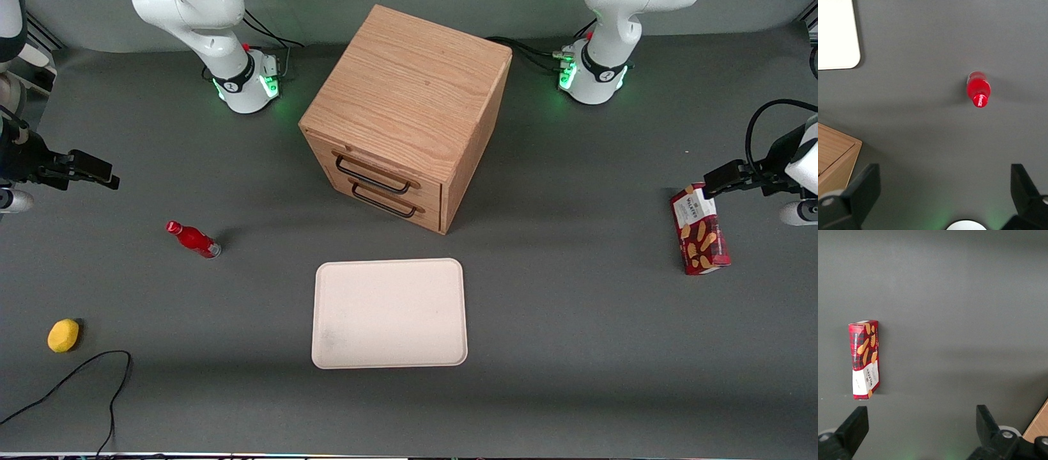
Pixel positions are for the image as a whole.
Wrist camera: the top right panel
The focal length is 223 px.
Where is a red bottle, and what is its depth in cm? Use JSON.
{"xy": [978, 90], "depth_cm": 43.0}
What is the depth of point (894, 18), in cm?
56.2
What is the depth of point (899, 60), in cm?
58.7
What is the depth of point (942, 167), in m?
0.659
